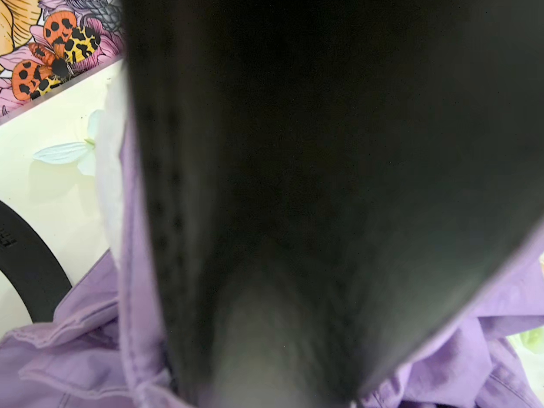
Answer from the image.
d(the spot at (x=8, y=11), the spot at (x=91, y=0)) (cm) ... 12.0
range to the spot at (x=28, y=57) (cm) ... 37.7
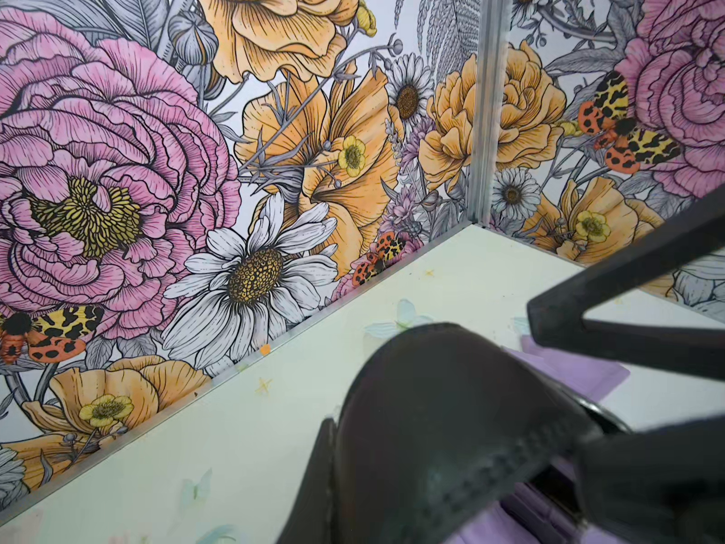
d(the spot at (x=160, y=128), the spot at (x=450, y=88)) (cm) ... 52.3
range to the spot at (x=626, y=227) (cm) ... 58.5
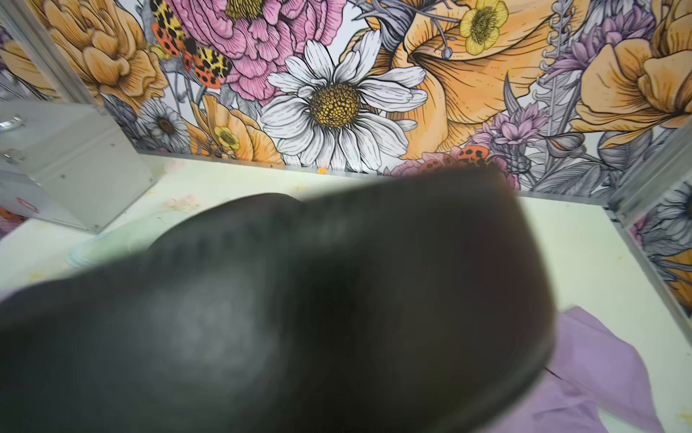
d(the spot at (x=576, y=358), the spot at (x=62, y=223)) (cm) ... 85.8
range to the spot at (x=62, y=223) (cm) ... 46.6
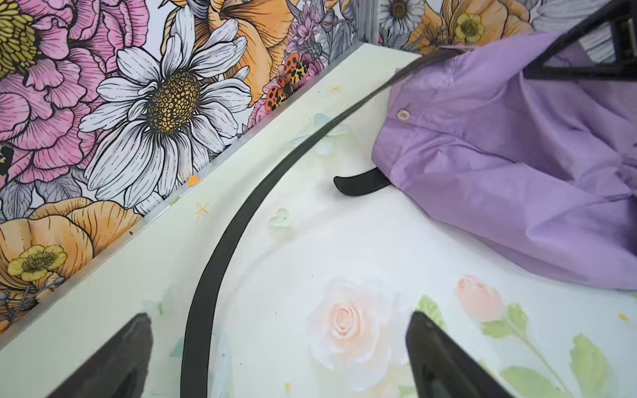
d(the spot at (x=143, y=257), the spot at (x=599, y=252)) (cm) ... 54.5
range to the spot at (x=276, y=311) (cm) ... 36.6
